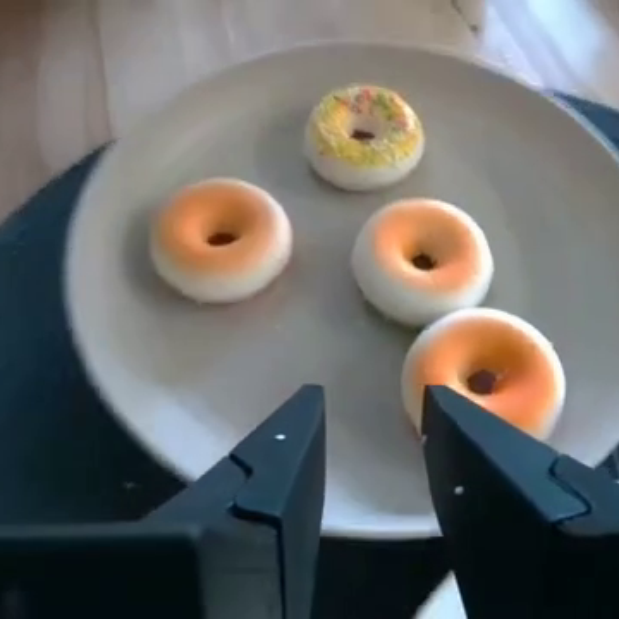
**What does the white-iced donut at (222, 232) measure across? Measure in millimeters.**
~48 millimeters

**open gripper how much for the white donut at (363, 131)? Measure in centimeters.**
~4.7 centimeters

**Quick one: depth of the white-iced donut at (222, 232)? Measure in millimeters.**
~199 millimeters

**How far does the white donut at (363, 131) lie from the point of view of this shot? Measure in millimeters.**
~224 millimeters

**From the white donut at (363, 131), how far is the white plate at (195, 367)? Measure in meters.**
~0.115 meters

